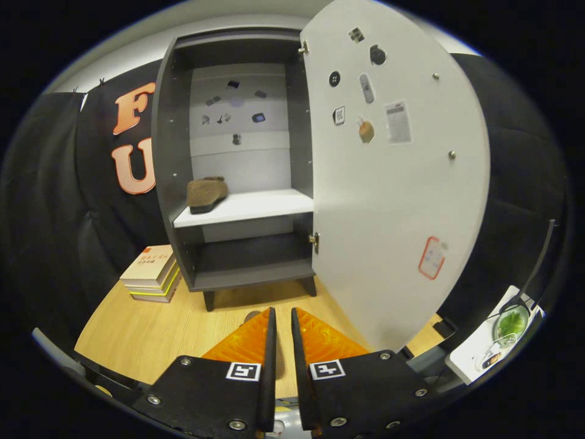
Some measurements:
Along the camera's viewing axis, the hinges at pixel <314, 241> is 470 mm out.
Along the camera's viewing axis, the white shelf at pixel <249, 207> is 476 mm out.
Along the camera's viewing axis, the worktop at pixel <152, 329> is 378 mm out.
Along the camera's viewing axis, pixel <178, 212> is 427 mm out.
Along the camera's viewing axis, the shoe cabinet at pixel <244, 182> is 666 mm out.
Along the camera's viewing axis, pixel <234, 83> is 541 mm out.
Pixel <208, 119> appears at a camera distance of 560 mm.
The z-distance from the camera to pixel <259, 103> is 594 mm.
